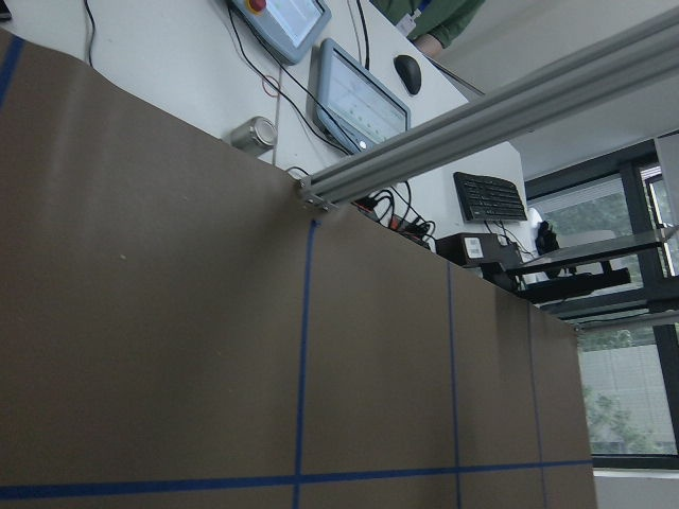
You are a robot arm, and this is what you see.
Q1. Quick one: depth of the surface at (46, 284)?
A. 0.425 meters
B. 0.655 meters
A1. A

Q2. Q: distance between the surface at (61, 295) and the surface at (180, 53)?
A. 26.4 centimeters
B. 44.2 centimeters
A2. B

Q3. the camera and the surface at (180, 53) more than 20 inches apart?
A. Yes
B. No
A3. A

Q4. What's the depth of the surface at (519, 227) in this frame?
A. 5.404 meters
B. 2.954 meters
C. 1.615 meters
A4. C

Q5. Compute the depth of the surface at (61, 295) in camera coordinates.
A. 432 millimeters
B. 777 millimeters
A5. A

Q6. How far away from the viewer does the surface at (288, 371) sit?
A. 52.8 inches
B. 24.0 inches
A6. B

